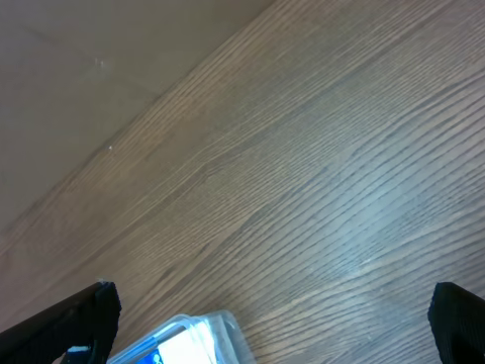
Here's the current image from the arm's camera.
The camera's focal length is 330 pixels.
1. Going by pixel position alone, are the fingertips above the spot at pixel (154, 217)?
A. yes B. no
B
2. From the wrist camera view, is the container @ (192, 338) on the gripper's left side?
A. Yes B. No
A
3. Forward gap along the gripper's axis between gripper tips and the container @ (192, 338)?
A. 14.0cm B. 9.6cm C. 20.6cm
C
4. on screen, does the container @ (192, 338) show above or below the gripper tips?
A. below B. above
A
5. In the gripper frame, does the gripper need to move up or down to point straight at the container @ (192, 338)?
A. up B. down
B
